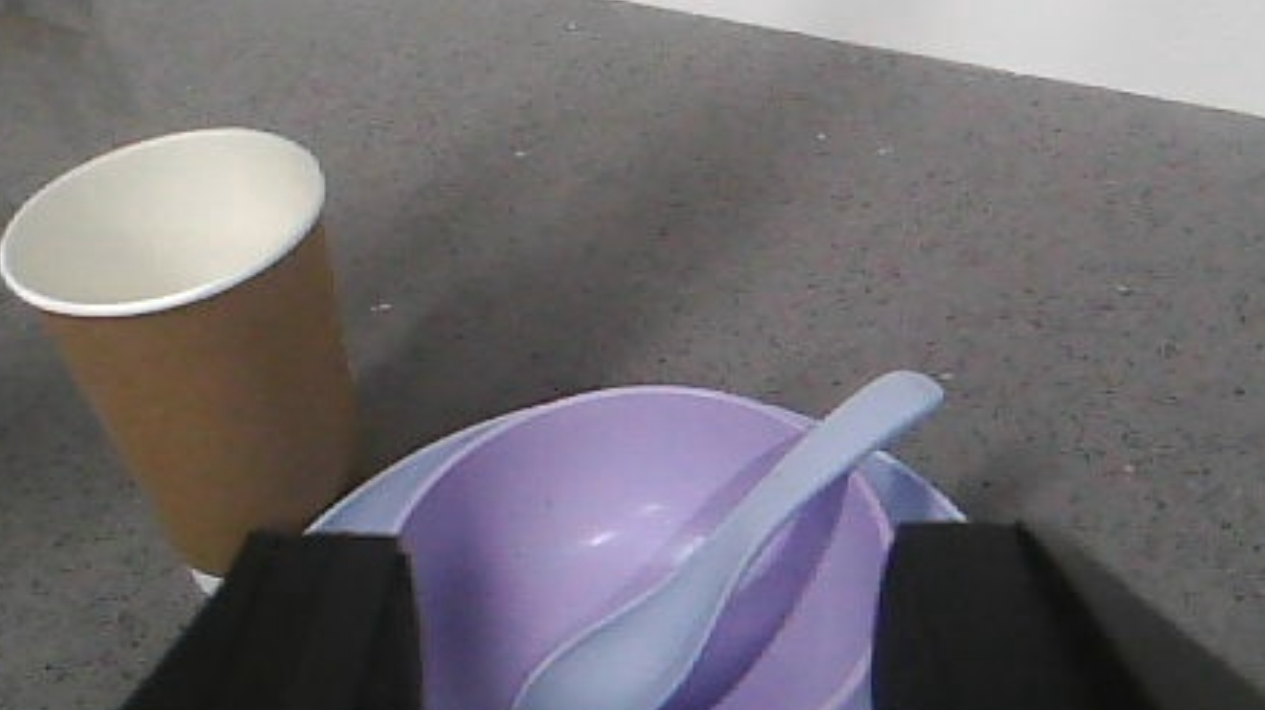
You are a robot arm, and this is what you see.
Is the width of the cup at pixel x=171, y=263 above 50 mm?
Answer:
yes
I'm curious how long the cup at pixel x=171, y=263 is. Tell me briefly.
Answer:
At full length, the cup at pixel x=171, y=263 measures close to 125 mm.
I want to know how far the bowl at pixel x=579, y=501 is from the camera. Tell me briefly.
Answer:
The camera sees the bowl at pixel x=579, y=501 at a depth of 424 mm.
